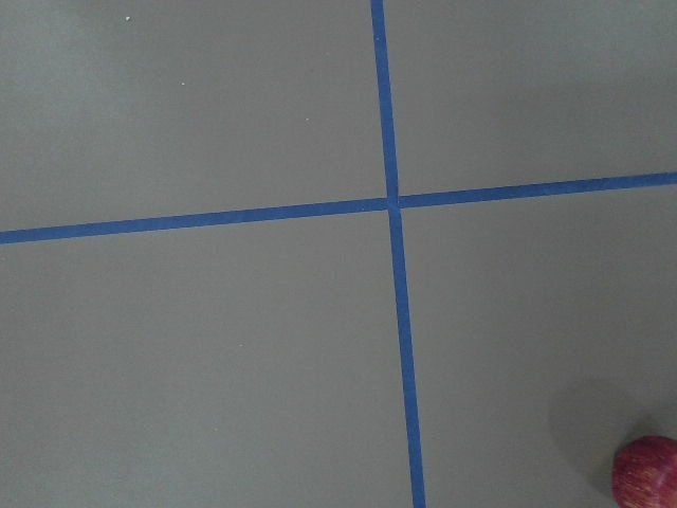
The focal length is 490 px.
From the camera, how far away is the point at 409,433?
1.252 feet

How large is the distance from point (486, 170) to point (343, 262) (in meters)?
0.132

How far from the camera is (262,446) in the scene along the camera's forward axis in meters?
0.380

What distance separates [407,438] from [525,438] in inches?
3.62

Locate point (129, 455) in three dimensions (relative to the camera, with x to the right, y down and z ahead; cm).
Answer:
(-16.2, 15.4, 37.9)

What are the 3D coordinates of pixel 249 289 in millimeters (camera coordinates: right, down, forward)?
(-69, 26, 380)

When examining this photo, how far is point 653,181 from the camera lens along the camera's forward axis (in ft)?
1.262

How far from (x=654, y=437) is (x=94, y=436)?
1.429ft

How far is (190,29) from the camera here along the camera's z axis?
1.243 ft

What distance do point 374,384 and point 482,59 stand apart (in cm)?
26.7

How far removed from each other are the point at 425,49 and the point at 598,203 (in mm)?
181

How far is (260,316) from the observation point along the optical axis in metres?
0.380

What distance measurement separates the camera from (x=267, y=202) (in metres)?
0.380

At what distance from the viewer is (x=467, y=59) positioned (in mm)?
382

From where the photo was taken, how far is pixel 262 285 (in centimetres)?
38.0

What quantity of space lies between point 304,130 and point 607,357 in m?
0.296

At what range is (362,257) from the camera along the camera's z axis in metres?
0.381

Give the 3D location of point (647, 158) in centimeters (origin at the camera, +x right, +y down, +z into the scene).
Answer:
(24.3, -7.7, 38.4)
